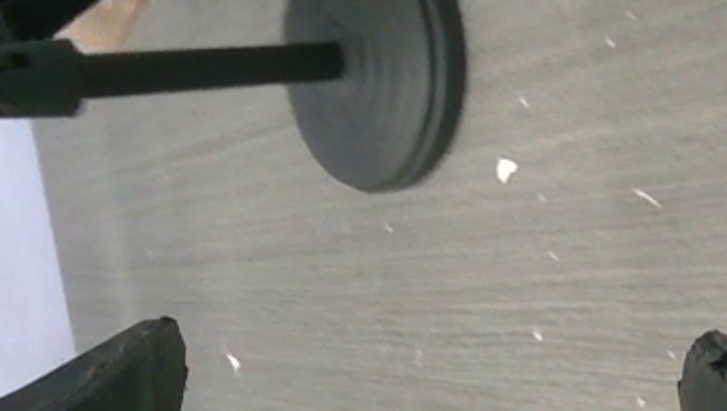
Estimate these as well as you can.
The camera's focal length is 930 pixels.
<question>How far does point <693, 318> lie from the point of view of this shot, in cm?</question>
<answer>27.9 cm</answer>
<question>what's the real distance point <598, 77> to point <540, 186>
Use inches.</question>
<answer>1.9 in</answer>
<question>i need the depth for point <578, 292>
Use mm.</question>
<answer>318 mm</answer>
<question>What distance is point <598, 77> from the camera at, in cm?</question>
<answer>29.6 cm</answer>
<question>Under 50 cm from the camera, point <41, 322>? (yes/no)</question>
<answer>no</answer>
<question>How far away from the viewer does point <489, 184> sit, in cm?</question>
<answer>34.8 cm</answer>
